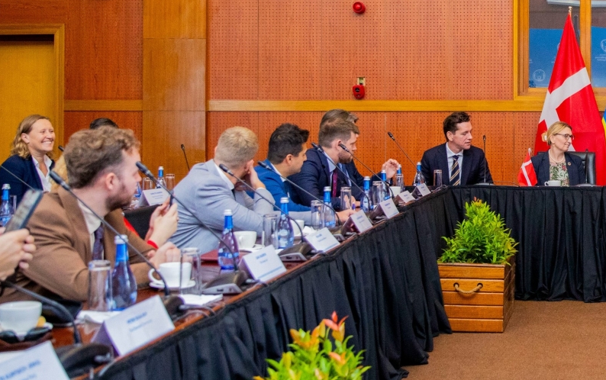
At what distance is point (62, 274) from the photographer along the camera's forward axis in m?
2.14

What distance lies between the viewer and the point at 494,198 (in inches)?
235

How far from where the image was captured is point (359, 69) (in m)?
7.67

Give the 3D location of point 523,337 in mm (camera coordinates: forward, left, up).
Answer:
(4681, -1196, -802)

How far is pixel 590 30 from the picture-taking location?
7667 millimetres

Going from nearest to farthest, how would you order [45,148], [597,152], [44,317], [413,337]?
[44,317]
[413,337]
[45,148]
[597,152]

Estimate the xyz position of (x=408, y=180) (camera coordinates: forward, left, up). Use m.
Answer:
(7.66, -0.94, 0.08)

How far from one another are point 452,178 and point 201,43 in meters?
2.60

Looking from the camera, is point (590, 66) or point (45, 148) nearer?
point (45, 148)

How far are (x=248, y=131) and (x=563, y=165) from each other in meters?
3.32

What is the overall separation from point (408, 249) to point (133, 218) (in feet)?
4.38

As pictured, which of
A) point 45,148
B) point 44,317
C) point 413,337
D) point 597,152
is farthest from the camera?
point 597,152

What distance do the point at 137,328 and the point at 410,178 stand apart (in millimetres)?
6249

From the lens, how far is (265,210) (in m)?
3.93

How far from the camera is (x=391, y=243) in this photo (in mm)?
3890

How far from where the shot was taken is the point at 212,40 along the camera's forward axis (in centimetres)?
768

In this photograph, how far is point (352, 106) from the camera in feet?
25.1

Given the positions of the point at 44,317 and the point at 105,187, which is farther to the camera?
the point at 105,187

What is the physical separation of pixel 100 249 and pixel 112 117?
542 cm

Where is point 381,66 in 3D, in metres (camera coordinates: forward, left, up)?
(7.66, -0.70, 1.10)

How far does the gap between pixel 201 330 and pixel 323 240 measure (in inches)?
45.5

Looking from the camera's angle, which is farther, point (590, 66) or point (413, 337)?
point (590, 66)

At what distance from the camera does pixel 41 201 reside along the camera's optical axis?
2259 mm
